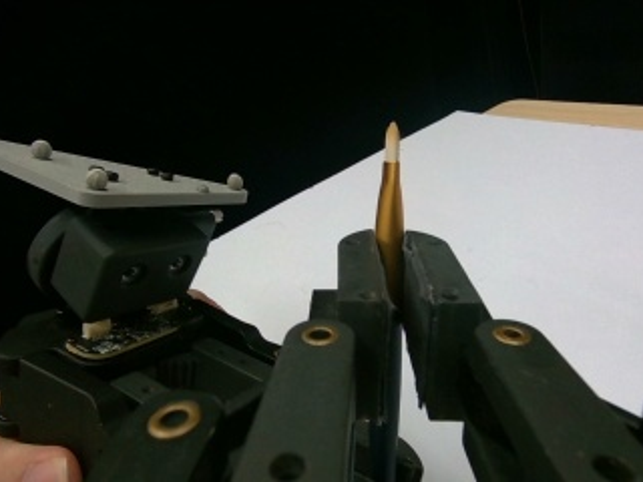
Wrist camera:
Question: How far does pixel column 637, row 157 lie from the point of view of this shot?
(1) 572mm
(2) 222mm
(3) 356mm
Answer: (3)

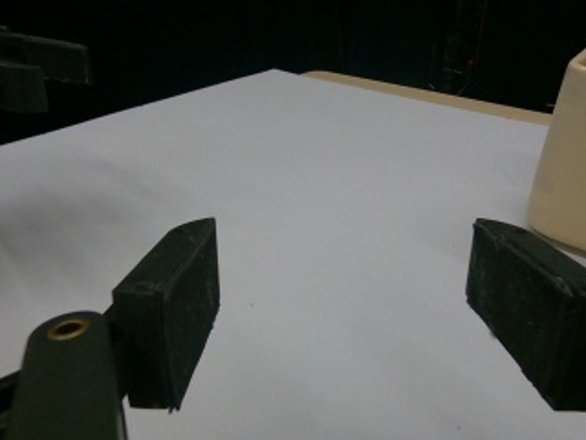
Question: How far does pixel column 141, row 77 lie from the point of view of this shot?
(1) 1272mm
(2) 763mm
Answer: (1)

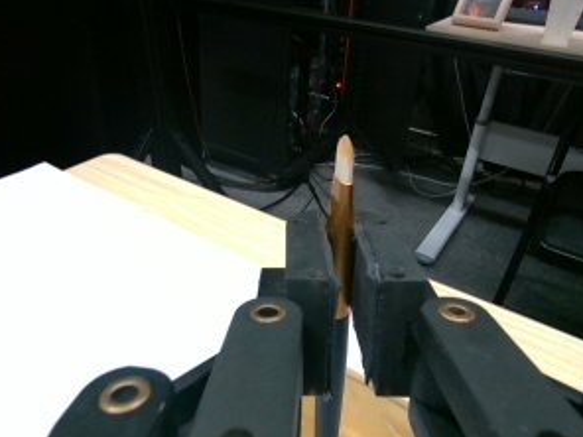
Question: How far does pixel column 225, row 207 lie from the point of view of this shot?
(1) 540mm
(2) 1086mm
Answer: (1)

